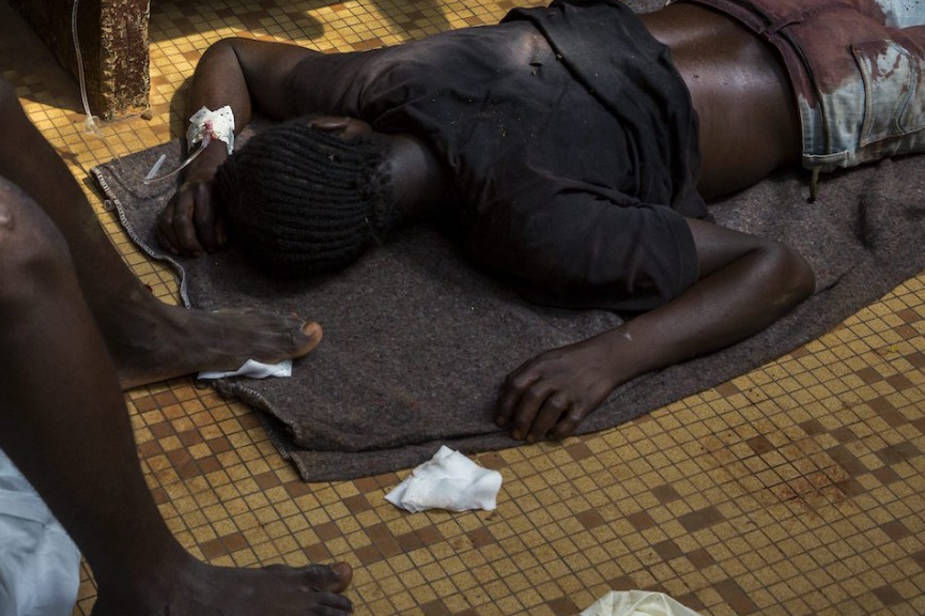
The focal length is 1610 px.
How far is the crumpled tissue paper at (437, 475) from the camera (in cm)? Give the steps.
Endpoints: (386, 494), (497, 493)
Actual size ≈ 16.9 cm
Size in the image = sqrt((497 - 386)^2 + (494 - 493)^2) = 111 px
Distance from the camera = focal length * actual size / size in the image = 1610 * 16.9 / 111 = 245.1 cm
